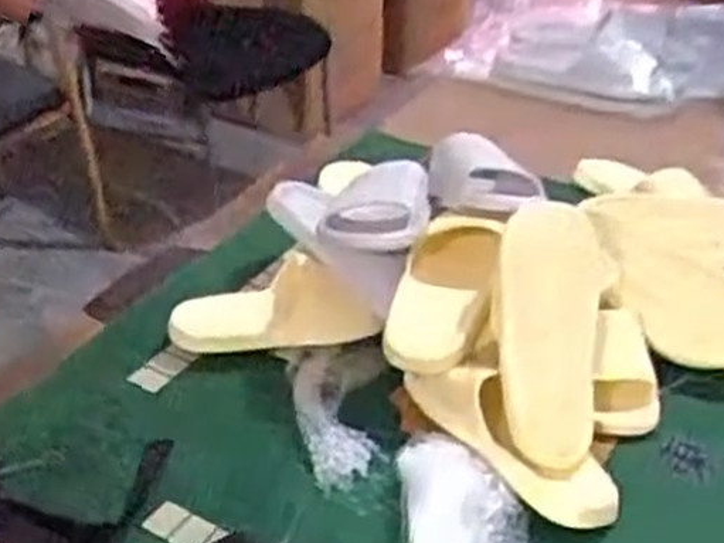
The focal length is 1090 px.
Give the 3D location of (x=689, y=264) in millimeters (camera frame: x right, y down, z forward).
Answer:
(344, -5, 1206)

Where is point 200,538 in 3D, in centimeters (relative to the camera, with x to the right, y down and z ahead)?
(-14.7, 24.2, 96.7)

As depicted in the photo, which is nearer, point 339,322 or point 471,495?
point 471,495

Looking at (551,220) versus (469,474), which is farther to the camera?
(551,220)

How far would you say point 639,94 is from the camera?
1697 mm

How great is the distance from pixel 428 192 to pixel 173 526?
0.486 metres

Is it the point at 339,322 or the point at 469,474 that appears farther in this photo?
the point at 339,322

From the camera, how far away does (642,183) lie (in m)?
1.334

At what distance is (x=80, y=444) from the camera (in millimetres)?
1071

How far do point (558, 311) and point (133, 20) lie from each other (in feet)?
2.427

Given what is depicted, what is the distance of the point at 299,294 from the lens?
3.863 ft

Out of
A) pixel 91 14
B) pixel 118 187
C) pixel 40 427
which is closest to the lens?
pixel 40 427

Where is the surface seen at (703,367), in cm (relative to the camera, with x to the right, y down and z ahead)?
(34.2, 9.9, 114.1)

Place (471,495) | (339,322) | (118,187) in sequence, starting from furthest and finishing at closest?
(118,187) > (339,322) > (471,495)

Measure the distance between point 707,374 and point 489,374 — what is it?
0.797 feet

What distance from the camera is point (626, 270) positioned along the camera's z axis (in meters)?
1.172

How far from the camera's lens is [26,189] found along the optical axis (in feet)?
8.257

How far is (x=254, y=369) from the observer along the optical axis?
1150 mm

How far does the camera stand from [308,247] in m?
1.224

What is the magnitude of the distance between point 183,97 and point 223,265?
1714 millimetres

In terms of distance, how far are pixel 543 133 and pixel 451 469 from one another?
80.4 centimetres

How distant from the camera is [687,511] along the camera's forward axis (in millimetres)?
1058

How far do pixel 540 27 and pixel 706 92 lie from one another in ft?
0.905
